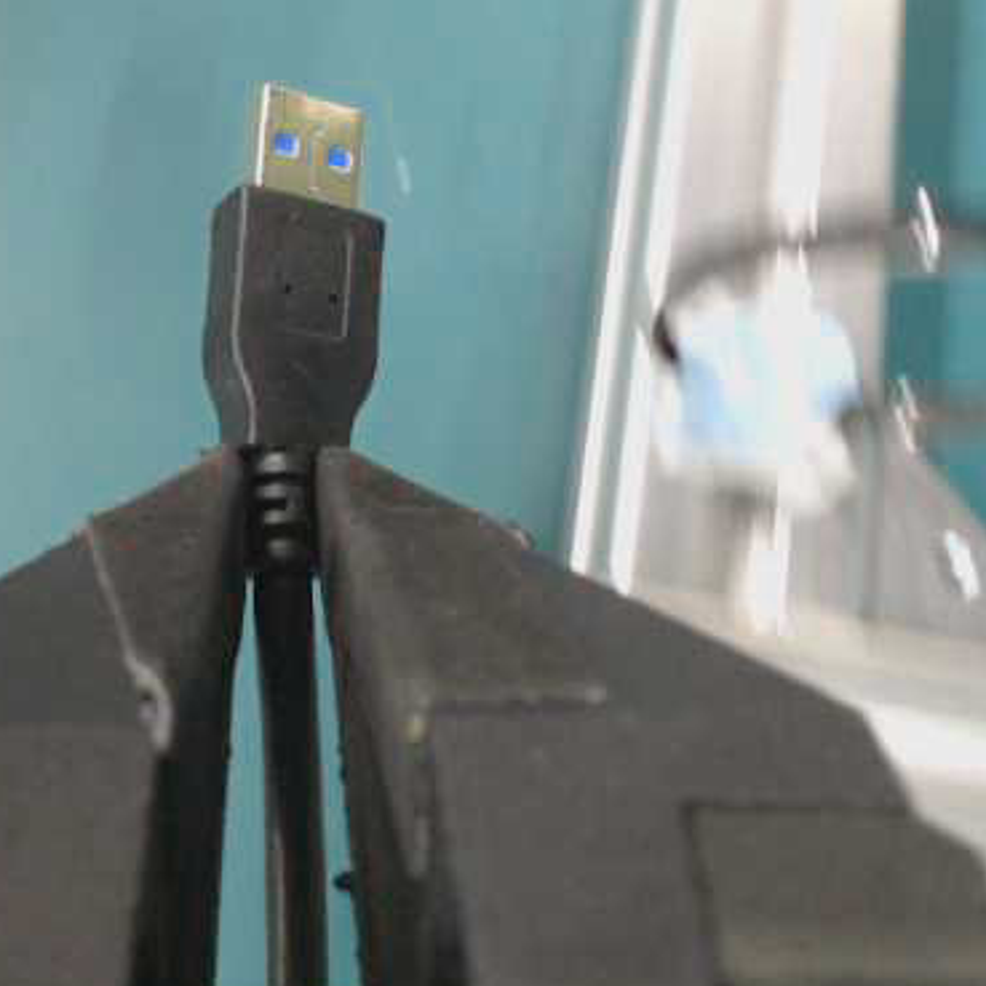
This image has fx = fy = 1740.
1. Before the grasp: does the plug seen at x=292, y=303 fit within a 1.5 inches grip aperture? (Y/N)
Y
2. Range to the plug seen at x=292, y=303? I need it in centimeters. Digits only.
16.5
